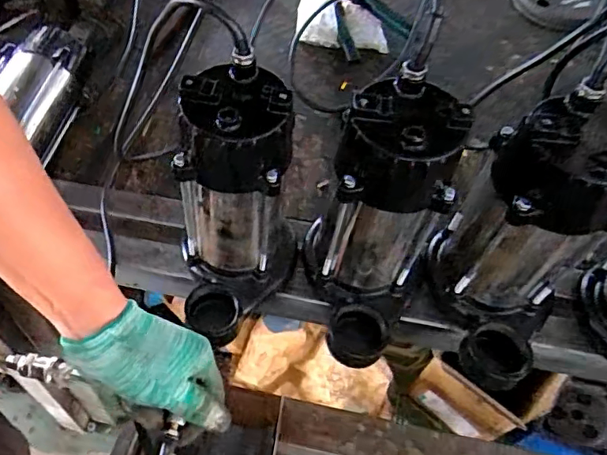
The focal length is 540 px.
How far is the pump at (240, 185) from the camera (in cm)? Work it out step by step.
Endpoints: (231, 61), (231, 339)
True span ≈ 24.8 cm
Span in pixels = 339 - 61 = 278 px
Distance = focal length * true span / span in pixels = 540 * 24.8 / 278 = 48.2 cm
